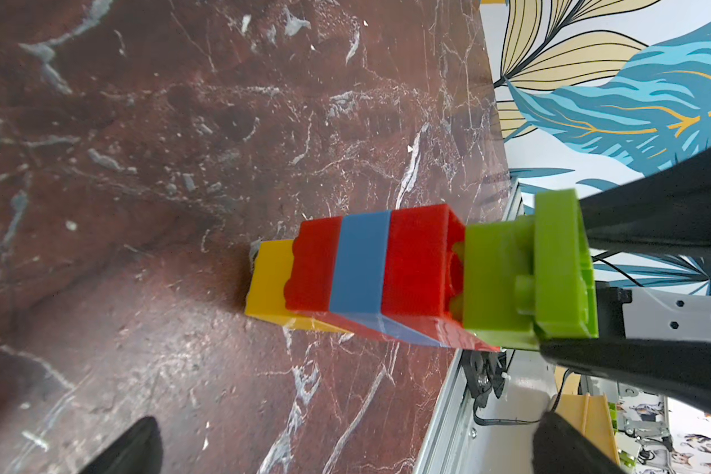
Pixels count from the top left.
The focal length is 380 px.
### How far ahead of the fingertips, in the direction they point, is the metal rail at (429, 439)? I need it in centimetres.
Around 14.1 centimetres to go.

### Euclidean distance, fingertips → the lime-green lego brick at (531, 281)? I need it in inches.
It measures 2.2 inches.

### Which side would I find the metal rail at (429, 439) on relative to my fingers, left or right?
It's right for the metal rail at (429, 439).

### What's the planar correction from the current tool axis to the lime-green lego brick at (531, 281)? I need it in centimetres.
Go 4.5 centimetres right and 3.2 centimetres up.

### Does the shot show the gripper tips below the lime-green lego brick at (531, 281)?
Yes.

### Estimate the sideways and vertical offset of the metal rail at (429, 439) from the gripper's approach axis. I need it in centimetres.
You'd move 6.8 centimetres right and 21.2 centimetres down.

